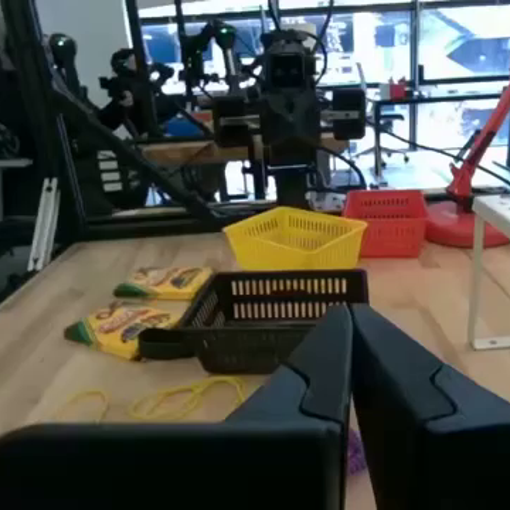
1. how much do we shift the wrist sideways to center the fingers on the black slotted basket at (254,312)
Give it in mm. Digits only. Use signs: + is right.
-73
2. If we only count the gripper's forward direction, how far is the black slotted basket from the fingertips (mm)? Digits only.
324
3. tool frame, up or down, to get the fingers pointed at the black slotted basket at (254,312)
down
